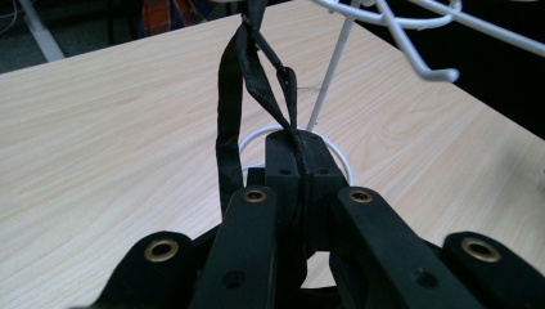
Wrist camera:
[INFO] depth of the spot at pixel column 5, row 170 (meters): 0.268
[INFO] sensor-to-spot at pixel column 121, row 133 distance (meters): 0.317
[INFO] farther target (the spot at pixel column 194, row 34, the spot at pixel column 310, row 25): spot at pixel column 310, row 25
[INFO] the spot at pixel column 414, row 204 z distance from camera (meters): 0.319
